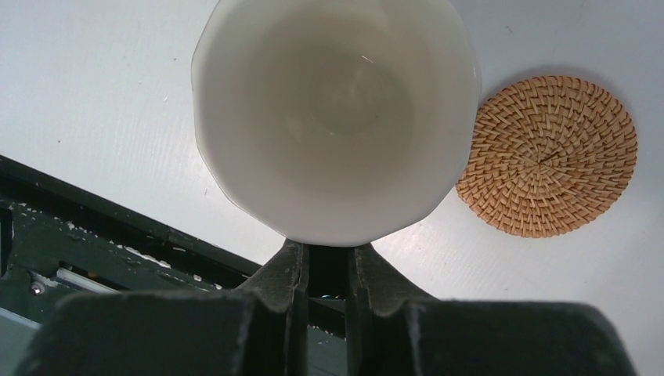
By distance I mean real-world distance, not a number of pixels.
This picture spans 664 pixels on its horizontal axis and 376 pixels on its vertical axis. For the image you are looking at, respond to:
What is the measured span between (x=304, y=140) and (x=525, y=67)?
0.140 meters

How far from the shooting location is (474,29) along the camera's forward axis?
18.8 cm

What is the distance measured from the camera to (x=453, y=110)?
0.335 feet

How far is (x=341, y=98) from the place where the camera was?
0.505 ft

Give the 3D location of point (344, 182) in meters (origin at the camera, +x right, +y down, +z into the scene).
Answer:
(0.003, -0.002, 0.118)

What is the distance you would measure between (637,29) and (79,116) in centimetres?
35.2

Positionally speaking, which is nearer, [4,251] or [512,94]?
[512,94]

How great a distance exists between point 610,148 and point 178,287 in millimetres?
317

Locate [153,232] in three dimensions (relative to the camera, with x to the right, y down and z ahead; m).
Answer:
(-0.144, 0.035, 0.266)

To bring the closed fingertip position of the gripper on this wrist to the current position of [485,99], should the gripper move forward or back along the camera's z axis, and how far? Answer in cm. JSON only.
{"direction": "forward", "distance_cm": 4.8}

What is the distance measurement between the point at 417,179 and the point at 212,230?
0.634ft

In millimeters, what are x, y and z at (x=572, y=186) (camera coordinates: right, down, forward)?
(145, -1, 203)

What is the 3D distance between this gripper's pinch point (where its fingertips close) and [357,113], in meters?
0.053

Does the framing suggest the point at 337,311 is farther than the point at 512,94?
Yes

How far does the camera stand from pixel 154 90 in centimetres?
22.7

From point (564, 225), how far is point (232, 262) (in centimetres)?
23.3

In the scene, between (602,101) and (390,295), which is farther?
(602,101)

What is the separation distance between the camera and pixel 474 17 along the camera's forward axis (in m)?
0.186

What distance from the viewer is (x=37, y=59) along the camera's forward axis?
0.232 m

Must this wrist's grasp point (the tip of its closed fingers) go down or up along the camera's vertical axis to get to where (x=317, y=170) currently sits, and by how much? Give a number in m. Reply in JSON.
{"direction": "up", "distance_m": 0.023}

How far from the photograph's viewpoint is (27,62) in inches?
9.21

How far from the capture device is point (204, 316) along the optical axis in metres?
0.032

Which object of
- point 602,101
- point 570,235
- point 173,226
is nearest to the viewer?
point 602,101

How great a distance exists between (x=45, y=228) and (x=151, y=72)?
16.9 cm

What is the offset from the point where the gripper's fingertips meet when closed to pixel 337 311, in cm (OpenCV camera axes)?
(0.3, 7.8, 11.1)

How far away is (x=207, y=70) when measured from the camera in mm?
103

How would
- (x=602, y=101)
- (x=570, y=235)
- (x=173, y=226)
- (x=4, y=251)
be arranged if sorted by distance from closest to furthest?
1. (x=602, y=101)
2. (x=570, y=235)
3. (x=173, y=226)
4. (x=4, y=251)
